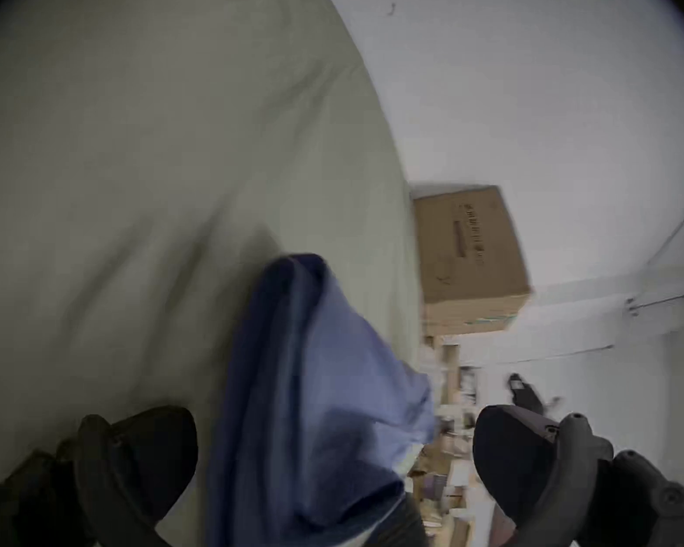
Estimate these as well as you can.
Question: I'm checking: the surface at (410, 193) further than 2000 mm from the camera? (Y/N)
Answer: N.

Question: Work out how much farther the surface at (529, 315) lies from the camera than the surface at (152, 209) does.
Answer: ~2020 mm.

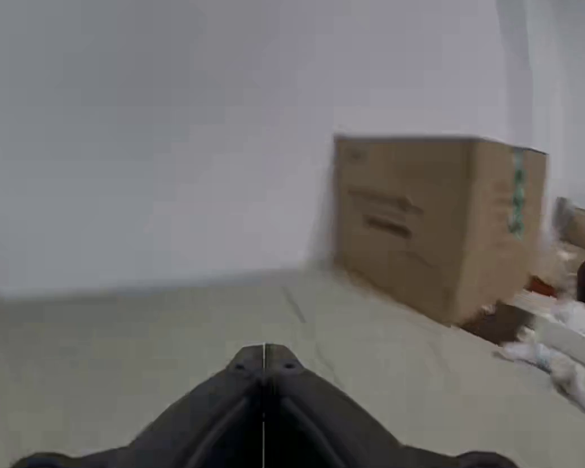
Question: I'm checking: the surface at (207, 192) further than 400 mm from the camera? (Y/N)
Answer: Y.

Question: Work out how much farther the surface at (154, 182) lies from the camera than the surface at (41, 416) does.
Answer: ~527 mm.

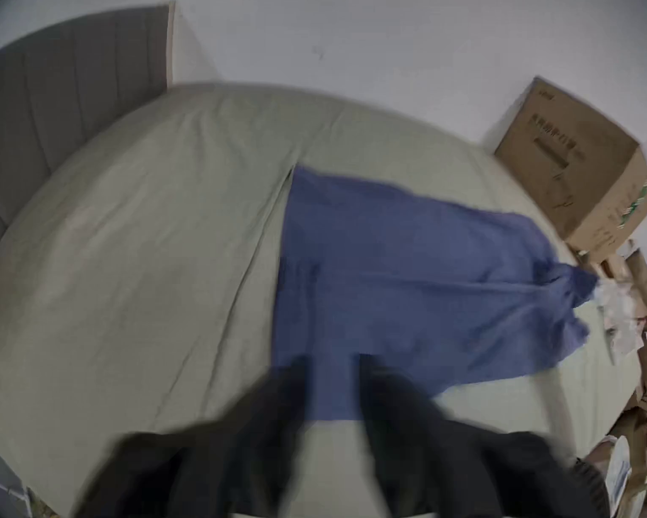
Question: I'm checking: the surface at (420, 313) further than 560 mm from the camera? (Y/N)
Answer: N.

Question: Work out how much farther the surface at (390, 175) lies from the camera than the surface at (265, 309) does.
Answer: ~218 mm.

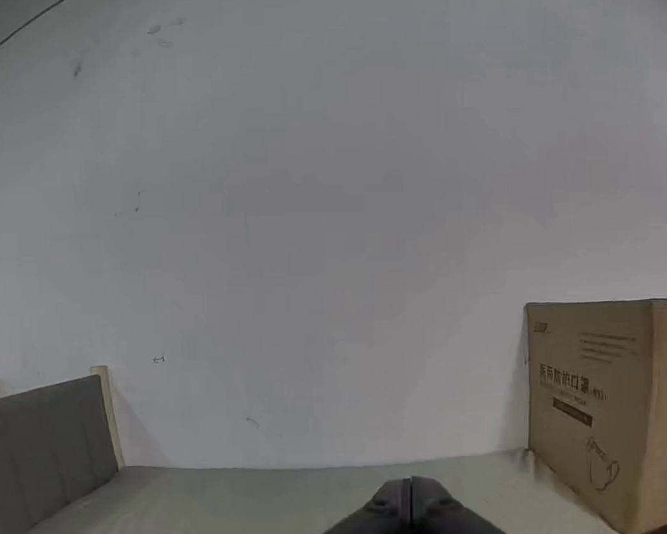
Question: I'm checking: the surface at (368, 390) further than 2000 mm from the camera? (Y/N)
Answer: N.

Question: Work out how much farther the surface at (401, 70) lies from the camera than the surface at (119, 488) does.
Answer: ~290 mm.

